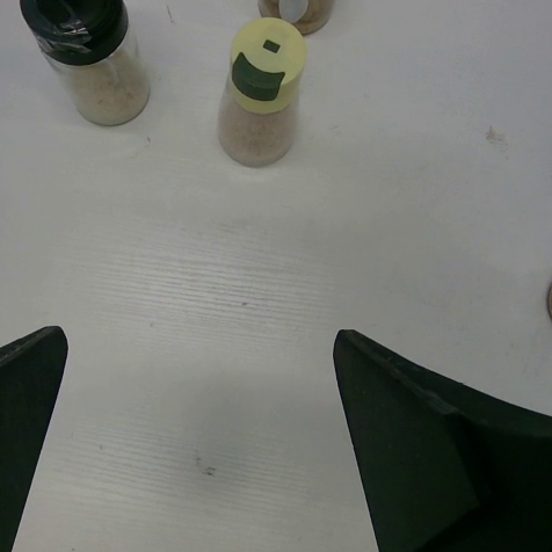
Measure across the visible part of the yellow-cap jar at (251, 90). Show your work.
Physical span ~ 4.6 cm
Edge pixels: (226, 87), (297, 97)
Span in the image = sqrt((297 - 226)**2 + (97 - 87)**2) = 72 px
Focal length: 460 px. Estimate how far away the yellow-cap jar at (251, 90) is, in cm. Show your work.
Depth = focal length * physical span / span in the image = 460 * 4.6 / 72 = 29.4 cm
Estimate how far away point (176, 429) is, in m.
0.345
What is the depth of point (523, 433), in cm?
6.2
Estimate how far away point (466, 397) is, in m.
0.088
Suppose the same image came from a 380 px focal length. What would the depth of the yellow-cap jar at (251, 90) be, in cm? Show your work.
Depth = focal length * physical span / span in the image = 380 * 4.6 / 72 = 24.3 cm
